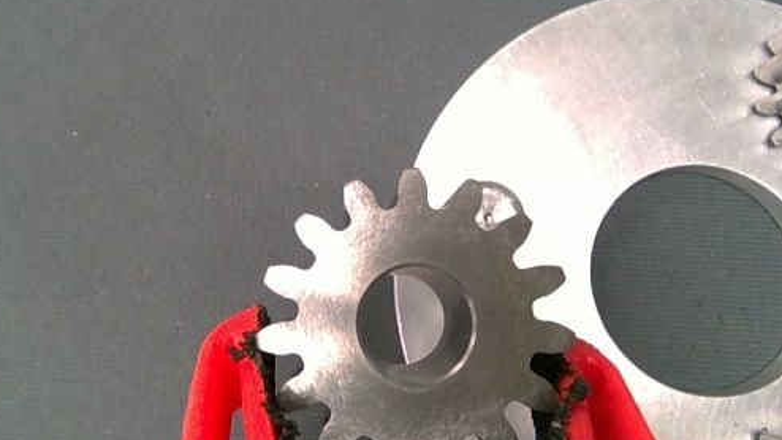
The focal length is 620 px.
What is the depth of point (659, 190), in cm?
13.8
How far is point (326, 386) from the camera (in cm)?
7.7
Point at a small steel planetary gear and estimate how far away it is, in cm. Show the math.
Position in the image: (448, 398)
Opposite edges: (291, 408), (517, 268)
Size in the image = sqrt((517 - 291)^2 + (408 - 268)^2) = 266 px
Actual size ≈ 3.4 cm
Depth = focal length * actual size / size in the image = 620 * 3.4 / 266 = 7.9 cm
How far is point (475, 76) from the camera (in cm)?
13.6
